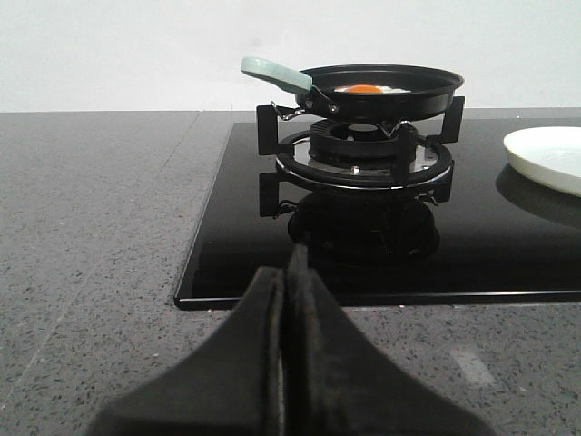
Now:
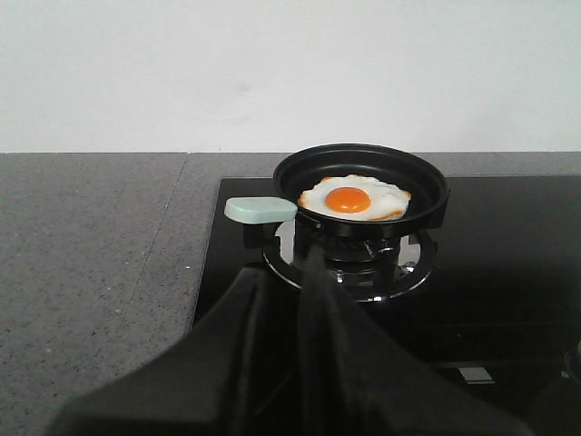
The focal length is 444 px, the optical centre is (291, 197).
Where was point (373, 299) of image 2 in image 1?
[390, 188]
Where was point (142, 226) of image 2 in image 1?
[156, 152]
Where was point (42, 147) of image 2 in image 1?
[59, 107]
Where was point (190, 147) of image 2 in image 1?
[203, 106]
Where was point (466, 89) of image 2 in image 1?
[474, 40]
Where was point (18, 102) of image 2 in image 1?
[37, 59]
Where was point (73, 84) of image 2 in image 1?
[91, 41]
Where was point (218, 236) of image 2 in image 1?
[232, 156]
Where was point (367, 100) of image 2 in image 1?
[376, 53]
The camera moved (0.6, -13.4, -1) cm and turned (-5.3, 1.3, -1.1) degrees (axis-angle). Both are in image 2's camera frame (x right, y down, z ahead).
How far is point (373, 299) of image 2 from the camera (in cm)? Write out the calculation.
In image 1: (390, 188)
Lens distortion: small
Corrected for the turn = (390, 188) rotated by (5.3, -1.3, 1.1) degrees = (381, 149)
Shift in y = 149 - 299 = -150 px
Pixels from centre = 149 - 197 = -48 px
Depth = (focal length * move down - pixels from centre * move ahead) / shift = (444 * (-13.4) - (-48) * (-1)) / (-150) = (-5949.6 - 48) / (-150) = -5997.6 / (-150) = 40.0 cm
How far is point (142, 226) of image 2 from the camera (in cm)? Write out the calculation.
In image 1: (156, 152)
Lens distortion: small
Corrected for the turn = (156, 152) rotated by (5.3, -1.3, 1.1) degrees = (144, 107)
Shift in y = 107 - 226 = -119 px
Pixels from centre = 107 - 197 = -90 px
Depth = (focal length * move down - pixels from centre * move ahead) / shift = (444 * (-13.4) - (-90) * (-1)) / (-119) = (-5949.6 - 90) / (-119) = -6039.6 / (-119) = 50.8 cm
